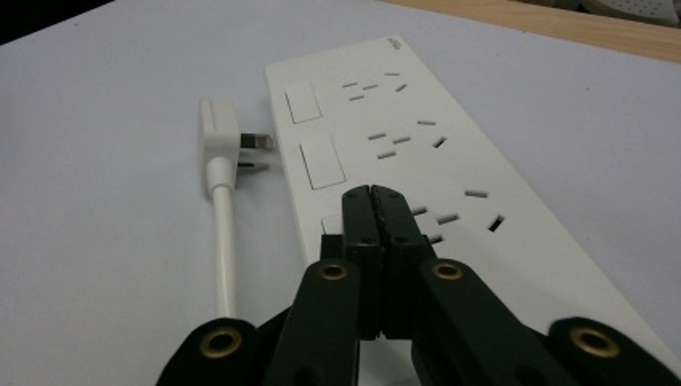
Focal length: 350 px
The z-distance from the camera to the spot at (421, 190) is 130 millimeters.
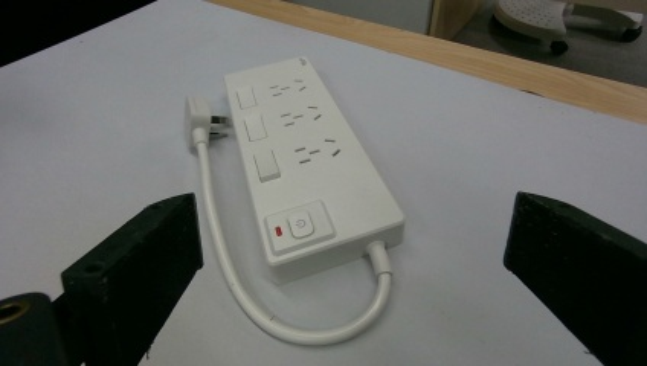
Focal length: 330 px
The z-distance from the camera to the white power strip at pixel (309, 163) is 233 millimeters.
